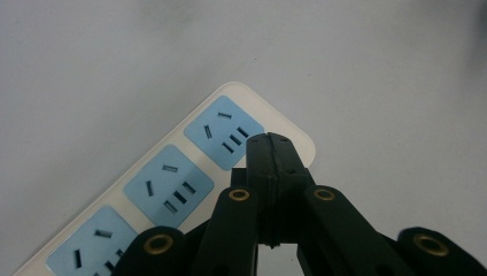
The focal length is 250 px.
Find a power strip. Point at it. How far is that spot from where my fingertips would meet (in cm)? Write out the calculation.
Where the fingertips would meet: at (264, 154), depth ≈ 11.4 cm
Power strip: at (164, 192), depth ≈ 12.7 cm
Forward = object depth − fingertip depth = 12.7 − 11.4 = 1.3 cm
Right of the fingertips ≈ -5.0 cm
Down from the fingertips ≈ 2.0 cm
Straight-line distance = √(forward² + right² + down²) = √(1.3² + (-5.0)² + 2.0²) = 5.5 cm
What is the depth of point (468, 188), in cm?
17.9
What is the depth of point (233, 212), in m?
0.060
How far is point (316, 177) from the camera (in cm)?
16.9
